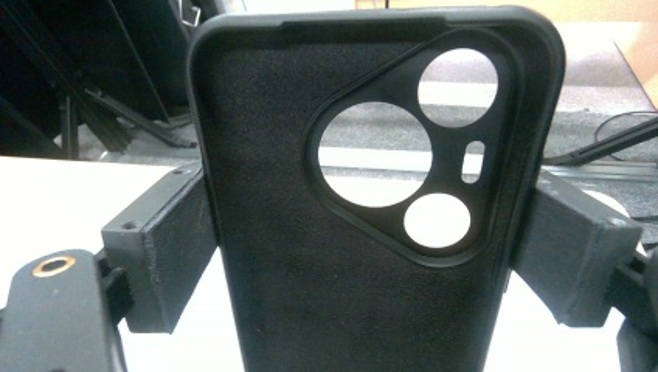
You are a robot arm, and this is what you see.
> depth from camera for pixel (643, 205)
1053 millimetres
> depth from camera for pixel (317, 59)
74 millimetres
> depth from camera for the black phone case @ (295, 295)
97 millimetres
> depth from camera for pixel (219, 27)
72 millimetres
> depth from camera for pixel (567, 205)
71 millimetres
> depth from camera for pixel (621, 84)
1401 millimetres
